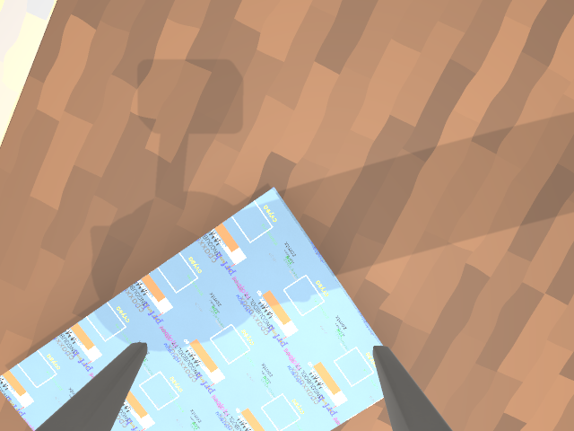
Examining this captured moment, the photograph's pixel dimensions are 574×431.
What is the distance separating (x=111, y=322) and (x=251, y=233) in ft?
0.373

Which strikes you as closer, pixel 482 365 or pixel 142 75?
pixel 142 75

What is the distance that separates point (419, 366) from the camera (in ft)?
0.907

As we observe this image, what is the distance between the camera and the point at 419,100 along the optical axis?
0.833ft

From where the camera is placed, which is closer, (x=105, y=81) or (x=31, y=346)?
(x=105, y=81)

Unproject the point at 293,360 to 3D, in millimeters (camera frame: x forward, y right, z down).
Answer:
(255, 5, 99)

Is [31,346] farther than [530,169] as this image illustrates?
Yes

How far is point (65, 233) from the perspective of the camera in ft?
0.880

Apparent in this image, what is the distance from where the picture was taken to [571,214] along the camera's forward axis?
0.262m

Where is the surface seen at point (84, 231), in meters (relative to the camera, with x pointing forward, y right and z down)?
(0.268, -0.145, 0.011)

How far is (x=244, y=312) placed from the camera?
251 mm

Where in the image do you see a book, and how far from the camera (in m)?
[221, 338], 0.254 m

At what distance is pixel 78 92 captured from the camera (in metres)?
0.256

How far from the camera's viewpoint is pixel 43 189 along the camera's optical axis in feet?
0.869

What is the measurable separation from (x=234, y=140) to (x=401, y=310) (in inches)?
6.69

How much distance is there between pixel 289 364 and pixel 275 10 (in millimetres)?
237

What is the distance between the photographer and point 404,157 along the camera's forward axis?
25.9 cm

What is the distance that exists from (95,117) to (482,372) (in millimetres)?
332
